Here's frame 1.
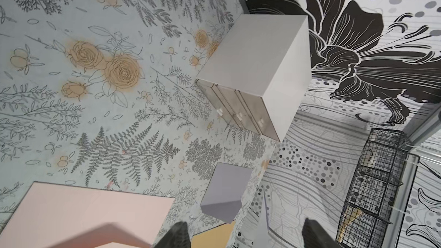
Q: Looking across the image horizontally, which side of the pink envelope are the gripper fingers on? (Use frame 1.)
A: right
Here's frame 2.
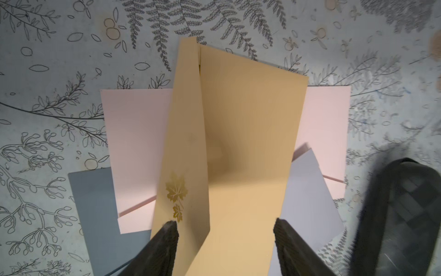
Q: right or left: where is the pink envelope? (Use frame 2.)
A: left
